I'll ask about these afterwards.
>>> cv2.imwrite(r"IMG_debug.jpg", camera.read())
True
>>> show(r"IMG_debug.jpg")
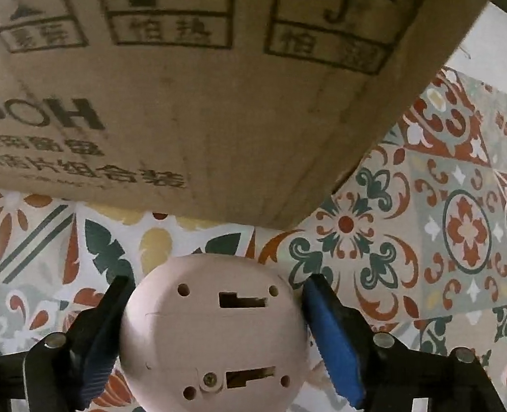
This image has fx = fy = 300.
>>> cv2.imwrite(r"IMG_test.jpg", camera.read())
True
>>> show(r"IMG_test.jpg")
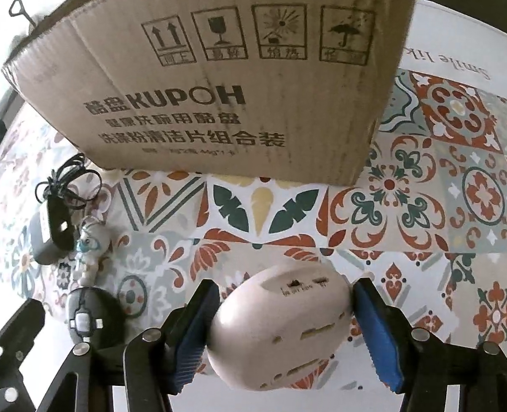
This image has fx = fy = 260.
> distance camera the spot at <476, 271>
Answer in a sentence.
Measured from the camera, the spot at <476, 271> is 13.2 cm away.
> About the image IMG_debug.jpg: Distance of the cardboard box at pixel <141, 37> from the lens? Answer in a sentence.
The estimated depth of the cardboard box at pixel <141, 37> from the camera is 3.6 cm.
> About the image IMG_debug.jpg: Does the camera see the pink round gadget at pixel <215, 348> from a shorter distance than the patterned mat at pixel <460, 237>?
yes
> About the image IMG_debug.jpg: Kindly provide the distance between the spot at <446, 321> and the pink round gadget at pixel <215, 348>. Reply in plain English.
Straight-line distance, the spot at <446, 321> to the pink round gadget at pixel <215, 348>: 13.6 cm.
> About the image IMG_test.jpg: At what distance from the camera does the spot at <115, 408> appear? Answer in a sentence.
The depth of the spot at <115, 408> is 13.8 cm.
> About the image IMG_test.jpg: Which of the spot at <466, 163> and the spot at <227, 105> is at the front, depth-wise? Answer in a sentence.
Checking the spot at <466, 163> against the spot at <227, 105>, the one with less depth is the spot at <227, 105>.
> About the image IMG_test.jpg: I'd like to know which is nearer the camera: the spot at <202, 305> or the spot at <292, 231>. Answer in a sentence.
Looking at the spot at <202, 305> and the spot at <292, 231>, the camera sits closer to the spot at <202, 305>.
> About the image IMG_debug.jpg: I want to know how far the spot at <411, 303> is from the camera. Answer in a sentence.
The distance between the lens and the spot at <411, 303> is 14.0 cm.
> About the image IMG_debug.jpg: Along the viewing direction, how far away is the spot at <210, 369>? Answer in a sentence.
In camera coordinates, the spot at <210, 369> has a depth of 8.3 cm.
